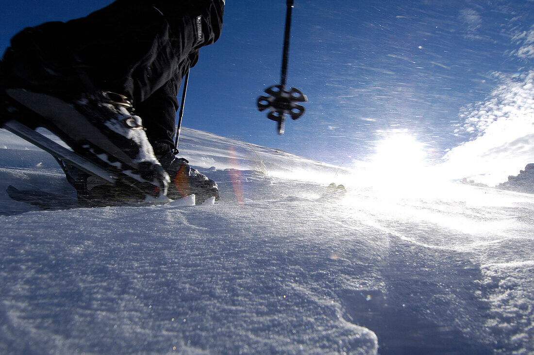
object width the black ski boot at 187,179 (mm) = 112
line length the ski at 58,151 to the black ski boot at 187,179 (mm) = 329
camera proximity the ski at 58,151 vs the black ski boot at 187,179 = ski
